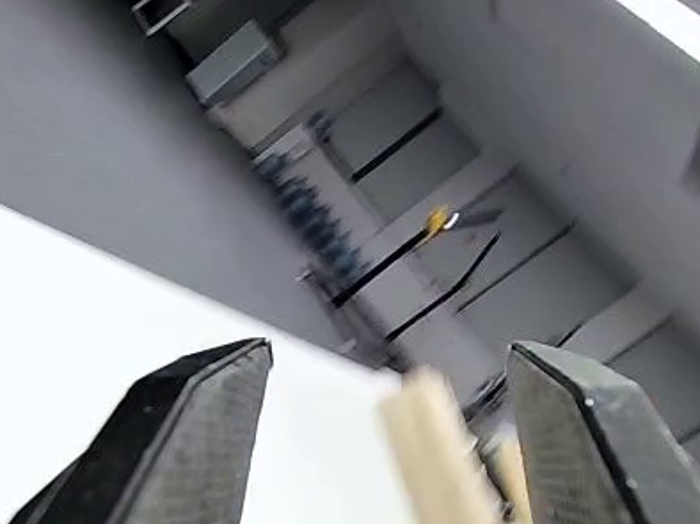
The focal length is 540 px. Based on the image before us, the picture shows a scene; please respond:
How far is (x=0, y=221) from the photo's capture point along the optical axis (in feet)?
1.341

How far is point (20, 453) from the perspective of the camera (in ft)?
0.908

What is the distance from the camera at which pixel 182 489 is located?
0.067 metres

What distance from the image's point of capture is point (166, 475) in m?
0.063

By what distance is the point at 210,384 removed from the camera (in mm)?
77

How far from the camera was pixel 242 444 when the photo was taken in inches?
3.53

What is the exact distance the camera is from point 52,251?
1.422 ft

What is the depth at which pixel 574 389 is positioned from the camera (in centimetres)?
6.7
